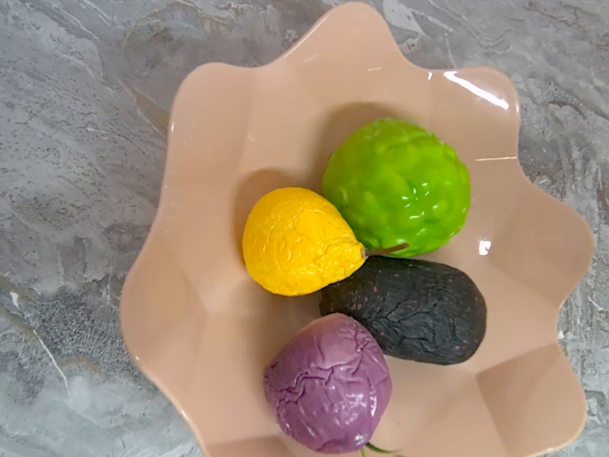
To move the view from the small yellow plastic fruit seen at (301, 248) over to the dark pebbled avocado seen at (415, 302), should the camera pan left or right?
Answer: right
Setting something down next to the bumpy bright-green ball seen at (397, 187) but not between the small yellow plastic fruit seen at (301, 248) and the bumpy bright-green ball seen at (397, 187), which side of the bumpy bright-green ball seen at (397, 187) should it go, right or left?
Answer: right
